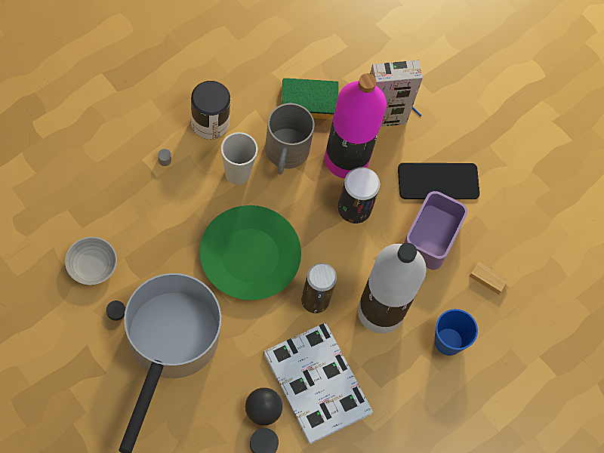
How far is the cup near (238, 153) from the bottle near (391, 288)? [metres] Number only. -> 0.46
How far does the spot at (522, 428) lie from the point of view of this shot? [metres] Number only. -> 2.19
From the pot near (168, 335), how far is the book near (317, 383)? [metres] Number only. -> 0.28
